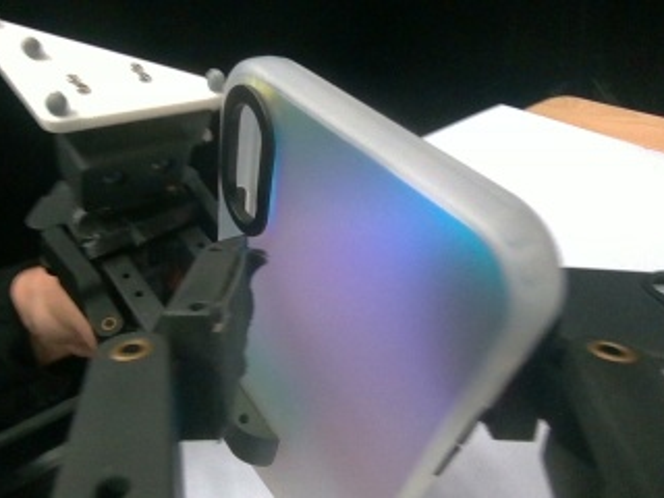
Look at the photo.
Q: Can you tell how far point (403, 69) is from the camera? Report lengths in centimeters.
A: About 118.6 cm.
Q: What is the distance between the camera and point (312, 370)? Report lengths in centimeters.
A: About 12.6 cm.
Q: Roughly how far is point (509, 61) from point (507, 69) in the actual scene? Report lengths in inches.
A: About 0.9 in.
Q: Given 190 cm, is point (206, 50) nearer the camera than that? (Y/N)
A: Y.
